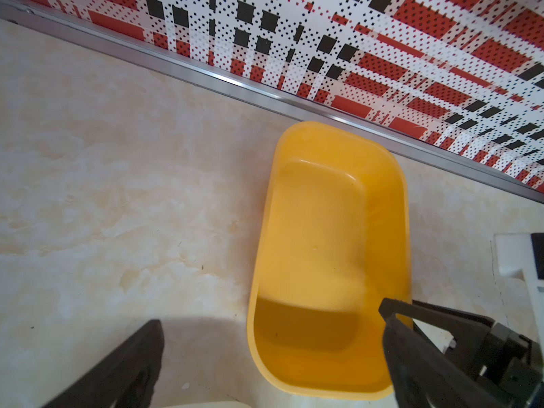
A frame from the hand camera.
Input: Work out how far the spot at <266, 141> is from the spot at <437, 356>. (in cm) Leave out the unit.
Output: 28
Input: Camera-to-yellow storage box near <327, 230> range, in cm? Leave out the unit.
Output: 30
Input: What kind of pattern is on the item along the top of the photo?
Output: Red, black and white checks
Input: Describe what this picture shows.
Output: A gripper with dark fingers is over an empty yellow container on a pale marbled surface, next to a red, black and white checked item with a metallic-looking edge.
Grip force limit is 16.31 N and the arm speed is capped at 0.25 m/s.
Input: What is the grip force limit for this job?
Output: 16.31 N
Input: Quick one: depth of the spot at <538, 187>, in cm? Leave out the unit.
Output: 47
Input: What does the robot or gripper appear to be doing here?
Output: Handling a yellow container
